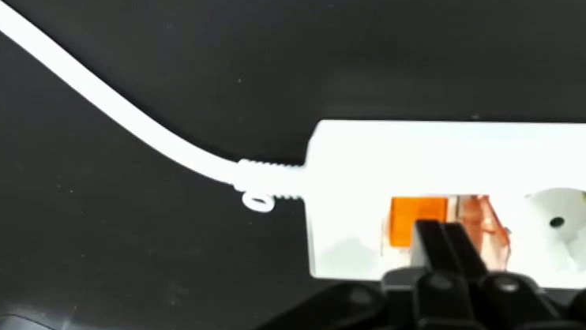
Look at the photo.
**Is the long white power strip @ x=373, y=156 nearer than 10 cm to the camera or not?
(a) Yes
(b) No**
b

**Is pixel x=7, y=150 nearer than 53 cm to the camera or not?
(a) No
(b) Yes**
b

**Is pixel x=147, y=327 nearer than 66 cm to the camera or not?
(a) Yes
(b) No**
a

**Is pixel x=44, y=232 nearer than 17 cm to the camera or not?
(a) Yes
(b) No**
b

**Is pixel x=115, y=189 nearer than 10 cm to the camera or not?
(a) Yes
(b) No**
b

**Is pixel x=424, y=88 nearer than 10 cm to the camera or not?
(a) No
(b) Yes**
a

